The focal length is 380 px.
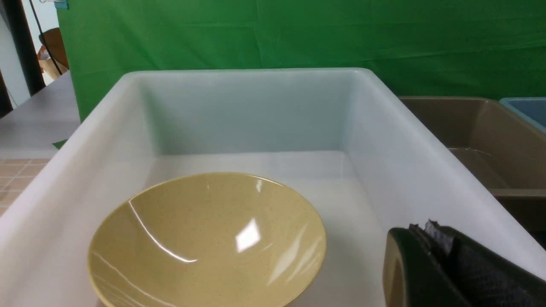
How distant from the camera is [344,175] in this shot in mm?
630

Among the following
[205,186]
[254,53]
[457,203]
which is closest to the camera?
[457,203]

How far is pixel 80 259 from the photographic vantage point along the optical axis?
40.4 cm

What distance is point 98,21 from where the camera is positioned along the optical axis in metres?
0.611

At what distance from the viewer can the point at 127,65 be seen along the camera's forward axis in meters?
0.648

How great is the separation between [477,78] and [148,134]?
58.6 cm

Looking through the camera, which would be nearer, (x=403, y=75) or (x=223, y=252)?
(x=223, y=252)

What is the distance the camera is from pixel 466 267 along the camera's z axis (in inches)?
3.68

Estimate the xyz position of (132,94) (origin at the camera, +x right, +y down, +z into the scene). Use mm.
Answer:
(-214, -96, 582)

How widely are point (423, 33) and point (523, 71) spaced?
20.9cm

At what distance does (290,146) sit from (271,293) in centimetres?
33.8

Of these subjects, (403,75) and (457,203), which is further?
(403,75)

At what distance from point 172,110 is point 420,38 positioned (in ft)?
1.429

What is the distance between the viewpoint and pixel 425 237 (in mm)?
107

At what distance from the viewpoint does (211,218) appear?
0.466 metres

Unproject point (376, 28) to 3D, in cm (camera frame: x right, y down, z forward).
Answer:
(17.0, -21.7, 64.4)

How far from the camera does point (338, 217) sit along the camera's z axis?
0.536 metres

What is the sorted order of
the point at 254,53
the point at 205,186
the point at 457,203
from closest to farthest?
the point at 457,203 → the point at 205,186 → the point at 254,53

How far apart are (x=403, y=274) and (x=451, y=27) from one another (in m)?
0.665

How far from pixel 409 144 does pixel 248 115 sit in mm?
298

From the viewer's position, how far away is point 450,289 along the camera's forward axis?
0.280ft

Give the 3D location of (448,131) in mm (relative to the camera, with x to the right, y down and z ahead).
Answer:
(320, -50, 711)
